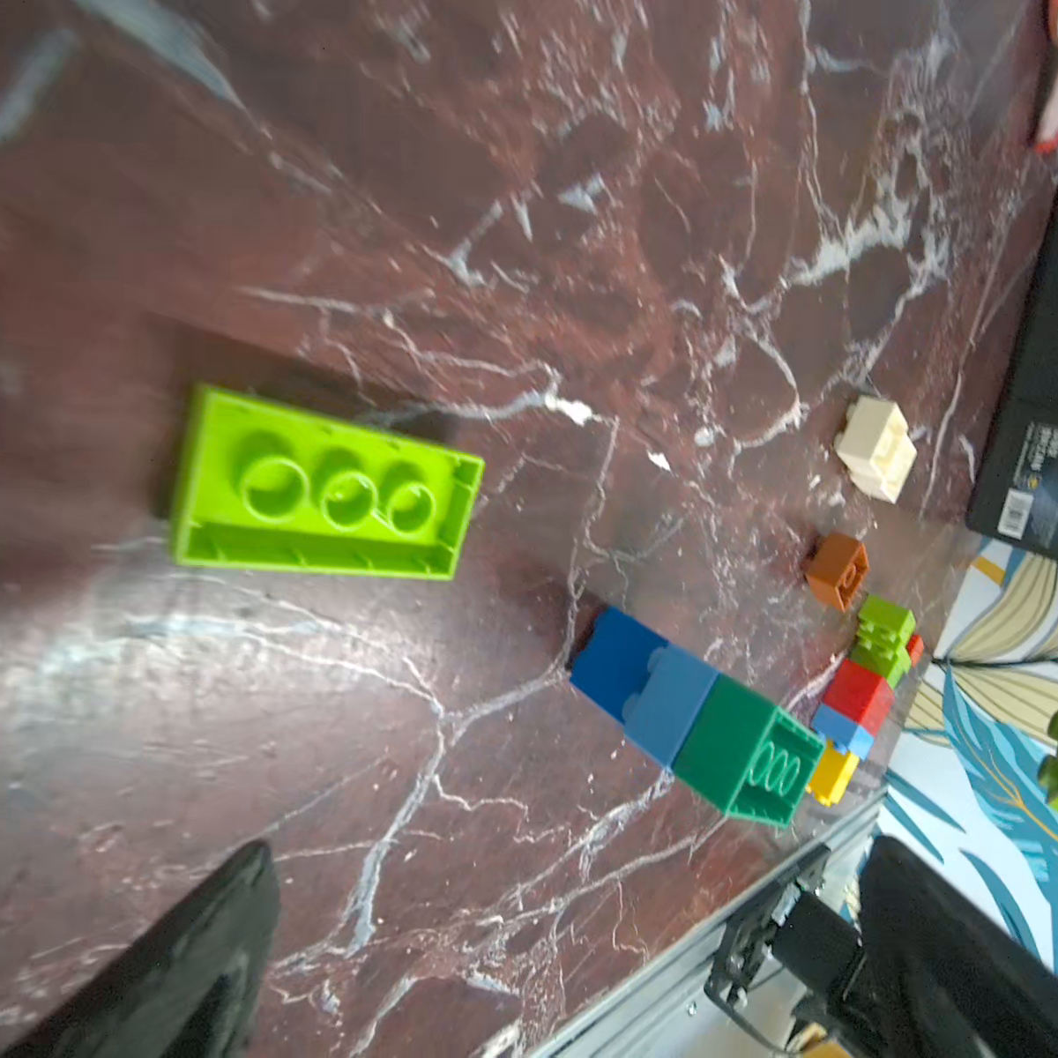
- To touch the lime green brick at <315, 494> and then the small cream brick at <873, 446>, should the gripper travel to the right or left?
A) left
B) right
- B
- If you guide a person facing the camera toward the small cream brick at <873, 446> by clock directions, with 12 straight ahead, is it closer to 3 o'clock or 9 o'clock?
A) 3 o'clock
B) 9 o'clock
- B
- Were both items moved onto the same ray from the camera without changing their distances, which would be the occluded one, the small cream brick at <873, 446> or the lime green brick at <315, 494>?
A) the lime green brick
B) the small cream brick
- B
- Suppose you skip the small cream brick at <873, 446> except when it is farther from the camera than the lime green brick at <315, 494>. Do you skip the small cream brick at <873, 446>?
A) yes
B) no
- B
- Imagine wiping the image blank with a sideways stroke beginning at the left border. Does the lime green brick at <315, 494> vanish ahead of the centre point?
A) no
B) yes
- B
